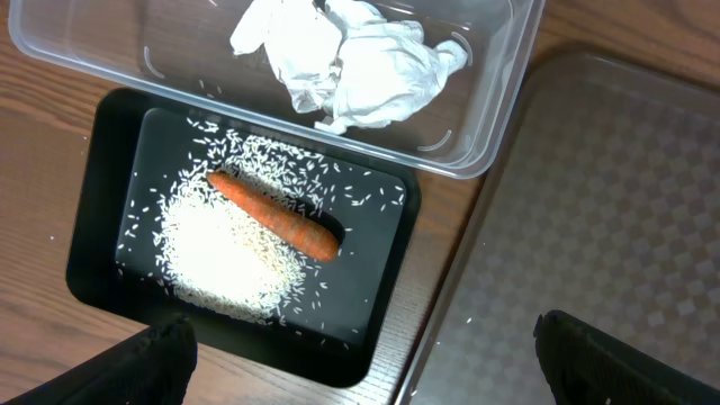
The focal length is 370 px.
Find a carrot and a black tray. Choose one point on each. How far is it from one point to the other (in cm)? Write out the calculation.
Carrot: at (298, 231), depth ≈ 30.1 cm
Black tray: at (143, 134), depth ≈ 33.3 cm
Difference in the image plane ≈ 17.2 cm
Depth difference = 33.3 - 30.1 = 3.2 cm
Straight-line distance = √(difference in the image plane² + depth difference²) = √(17.2² + 3.2²) = 17.5 cm
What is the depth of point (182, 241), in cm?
33.8
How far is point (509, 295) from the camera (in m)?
0.314
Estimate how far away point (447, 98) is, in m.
0.307
